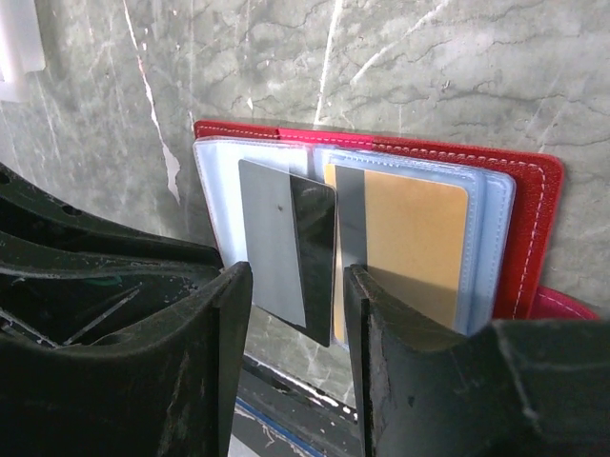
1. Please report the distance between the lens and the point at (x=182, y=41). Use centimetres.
17.7 cm or so.
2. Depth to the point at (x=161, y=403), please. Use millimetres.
Estimated at 67 mm.
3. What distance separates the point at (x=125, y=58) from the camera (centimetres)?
21.3 cm.
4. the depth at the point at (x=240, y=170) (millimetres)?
Approximately 170 mm.
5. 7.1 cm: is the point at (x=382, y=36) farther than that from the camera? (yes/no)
yes
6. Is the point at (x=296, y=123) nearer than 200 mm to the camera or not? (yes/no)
yes
